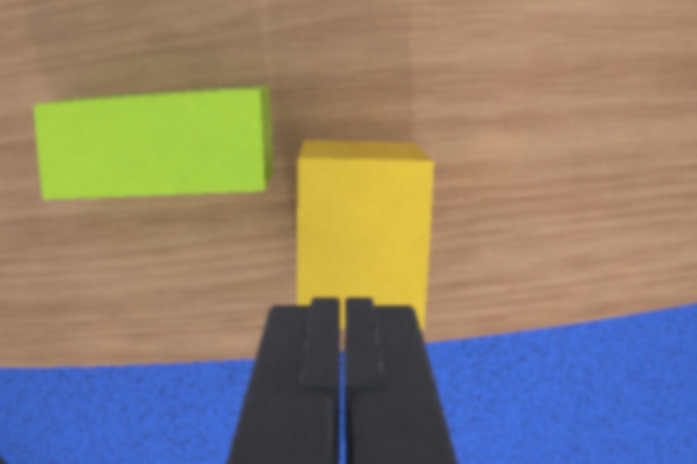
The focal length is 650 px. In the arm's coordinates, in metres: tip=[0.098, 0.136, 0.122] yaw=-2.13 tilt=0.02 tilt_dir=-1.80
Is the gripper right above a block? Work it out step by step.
Block: at (363, 223)
Going straight down, the gripper lands at: (336, 242)
Offset right in the picture ≈ 0.009 m
Offset up in the picture ≈ 0.007 m
Picture right, in the arm's axes = (cos(yaw), sin(yaw)) = (cos(-2.13), sin(-2.13)) = (-0.531, -0.848)
Picture up, in the arm's axes = (-sin(yaw), cos(yaw)) = (0.848, -0.531)
Move = offset right × picture right + offset up × picture up = 0.009 × (-0.531, -0.848) + 0.007 × (0.848, -0.531) = (0.001, -0.011) m
New position = tip + move = (0.098, 0.136) + (0.001, -0.011) = (0.099, 0.125) m
Distance to move = √(0.001² + (-0.011)²) = 0.011 m
Lined up (within 0.02 m)? 0.011 < 0.02, so yes
